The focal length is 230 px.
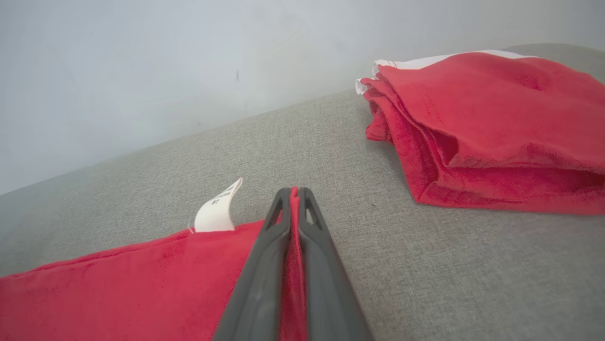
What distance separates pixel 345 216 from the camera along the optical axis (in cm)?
13.1

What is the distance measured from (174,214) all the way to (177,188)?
0.083 feet

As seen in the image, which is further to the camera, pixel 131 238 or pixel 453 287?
pixel 131 238

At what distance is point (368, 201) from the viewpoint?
0.134 metres

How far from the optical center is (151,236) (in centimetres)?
14.7

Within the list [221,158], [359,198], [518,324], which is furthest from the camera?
[221,158]

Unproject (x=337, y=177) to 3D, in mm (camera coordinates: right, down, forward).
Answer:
(23, 5, 150)

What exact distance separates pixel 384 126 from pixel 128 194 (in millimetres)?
200

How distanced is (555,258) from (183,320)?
0.179m

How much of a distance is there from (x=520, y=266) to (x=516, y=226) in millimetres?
21

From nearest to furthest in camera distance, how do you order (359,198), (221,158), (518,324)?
(518,324)
(359,198)
(221,158)

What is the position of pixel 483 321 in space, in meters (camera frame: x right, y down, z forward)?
(0.073, 0.061, 0.090)

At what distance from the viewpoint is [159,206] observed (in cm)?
16.6

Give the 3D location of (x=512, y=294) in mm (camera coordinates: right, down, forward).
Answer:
(89, 52, 93)

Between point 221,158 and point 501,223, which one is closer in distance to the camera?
point 501,223

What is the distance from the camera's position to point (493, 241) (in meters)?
0.108

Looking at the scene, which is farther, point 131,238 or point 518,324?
point 131,238

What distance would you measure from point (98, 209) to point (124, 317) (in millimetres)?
98

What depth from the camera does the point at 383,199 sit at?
0.134 m

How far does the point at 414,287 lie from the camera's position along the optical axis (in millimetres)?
102

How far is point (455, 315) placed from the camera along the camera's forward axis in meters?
0.093

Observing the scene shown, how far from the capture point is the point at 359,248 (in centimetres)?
11.8

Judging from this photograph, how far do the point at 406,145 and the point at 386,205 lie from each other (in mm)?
35
